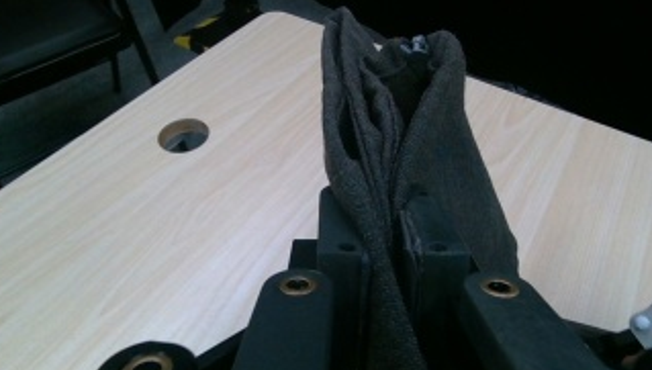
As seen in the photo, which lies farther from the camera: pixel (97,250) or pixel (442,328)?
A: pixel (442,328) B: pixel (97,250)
B
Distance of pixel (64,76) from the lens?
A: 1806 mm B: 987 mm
B
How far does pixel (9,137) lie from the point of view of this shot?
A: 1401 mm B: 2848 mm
A
